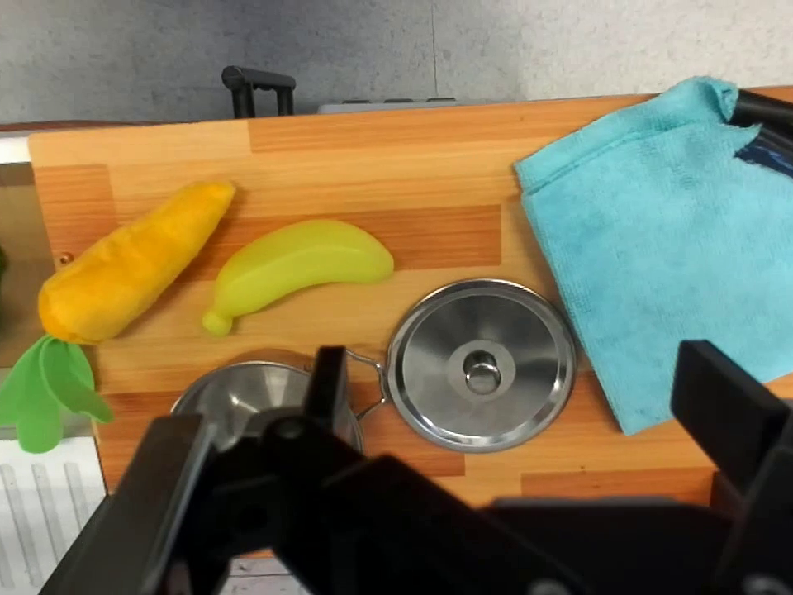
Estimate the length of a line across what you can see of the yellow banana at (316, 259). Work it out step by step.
Real span: about 8.1 cm
Edge pixels: (213, 295), (376, 239)
Span in the image = sqrt((376 - 213)^2 + (295 - 239)^2) = 172 px
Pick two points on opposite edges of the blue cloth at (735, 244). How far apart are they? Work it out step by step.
Real span: about 13.9 cm
Edge pixels: (671, 88), (788, 373)
Span in the image = sqrt((788 - 671)^2 + (373 - 88)^2) = 308 px
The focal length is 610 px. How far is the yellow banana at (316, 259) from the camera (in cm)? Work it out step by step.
Depth = focal length * real span / span in the image = 610 * 8.1 / 172 = 28.7 cm
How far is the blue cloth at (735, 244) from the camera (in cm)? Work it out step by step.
Depth = focal length * real span / span in the image = 610 * 13.9 / 308 = 27.5 cm
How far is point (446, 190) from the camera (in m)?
0.292
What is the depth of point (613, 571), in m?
0.084
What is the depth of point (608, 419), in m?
0.323
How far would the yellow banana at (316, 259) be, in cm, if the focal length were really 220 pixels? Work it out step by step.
Depth = focal length * real span / span in the image = 220 * 8.1 / 172 = 10.4 cm
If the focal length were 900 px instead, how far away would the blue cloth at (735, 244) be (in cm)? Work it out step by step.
Depth = focal length * real span / span in the image = 900 * 13.9 / 308 = 40.6 cm
